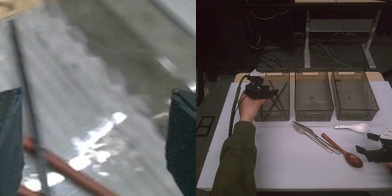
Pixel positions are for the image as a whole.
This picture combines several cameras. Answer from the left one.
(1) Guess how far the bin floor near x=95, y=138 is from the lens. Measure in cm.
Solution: Its depth is about 22.0 cm.
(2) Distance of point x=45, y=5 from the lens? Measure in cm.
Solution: The depth is 23.1 cm.
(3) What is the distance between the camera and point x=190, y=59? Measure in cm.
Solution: Maybe 18.4 cm.
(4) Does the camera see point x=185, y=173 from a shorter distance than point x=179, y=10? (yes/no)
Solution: Yes
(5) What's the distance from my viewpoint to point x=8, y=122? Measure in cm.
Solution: Somewhere near 8.3 cm.
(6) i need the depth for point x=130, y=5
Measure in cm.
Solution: About 20.4 cm from the camera.
